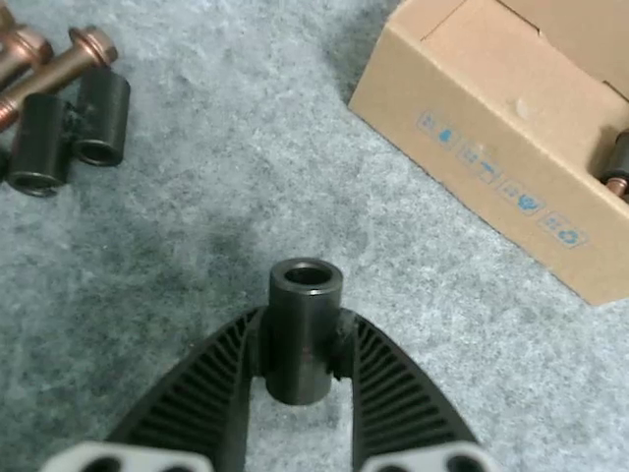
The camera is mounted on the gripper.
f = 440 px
As the crow flies, the black sleeve seen at (306,296) to the spot at pixel (376,366) is 2.4 cm.
Of the spot at pixel (96,116) and the spot at pixel (376,366), the shallower in depth is the spot at pixel (376,366).
The black sleeve seen at (306,296) is at a depth of 11.0 cm.
Seen from the camera, the spot at pixel (200,49) lies at a depth of 20.7 cm.
